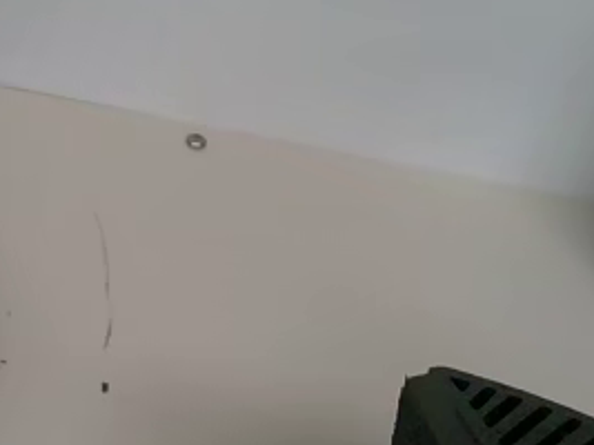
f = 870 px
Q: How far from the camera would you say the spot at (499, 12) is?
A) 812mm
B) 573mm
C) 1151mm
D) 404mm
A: B
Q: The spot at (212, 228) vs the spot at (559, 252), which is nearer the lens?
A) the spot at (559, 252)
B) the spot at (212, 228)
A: B
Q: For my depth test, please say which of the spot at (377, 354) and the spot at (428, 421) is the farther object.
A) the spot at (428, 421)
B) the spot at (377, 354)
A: B
